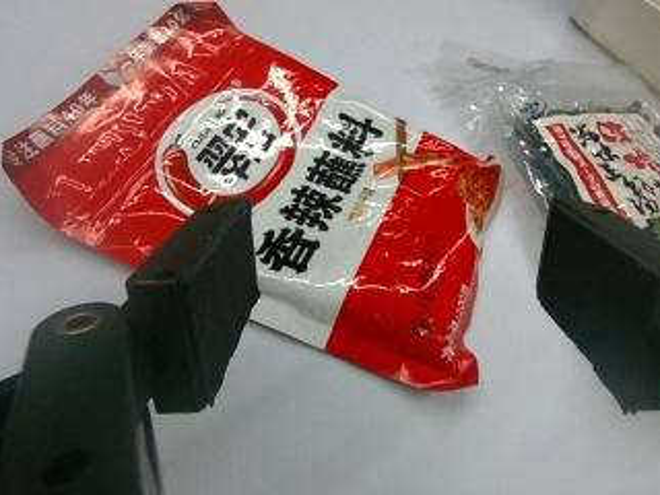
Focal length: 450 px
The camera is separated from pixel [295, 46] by 30 centimetres.
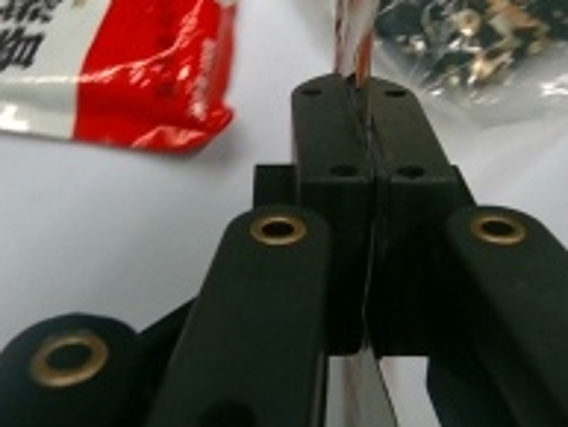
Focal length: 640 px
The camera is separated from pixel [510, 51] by 29 centimetres.
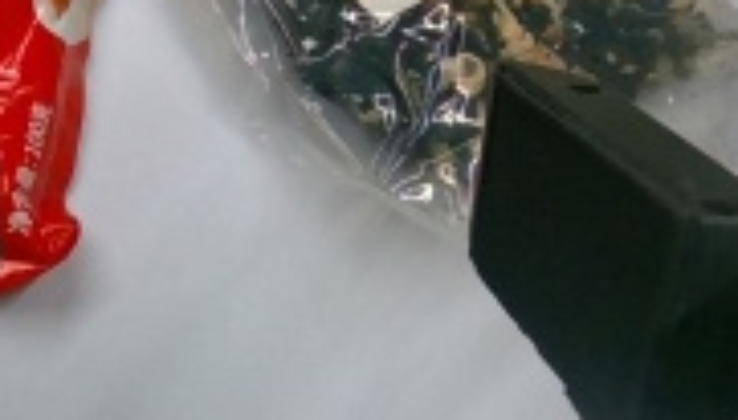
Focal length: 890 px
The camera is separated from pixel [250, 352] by 22 centimetres.
